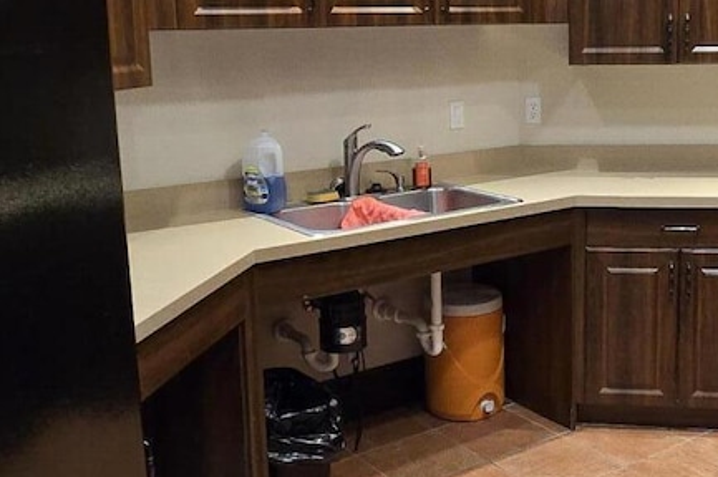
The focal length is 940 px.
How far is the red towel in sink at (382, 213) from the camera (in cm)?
308.6
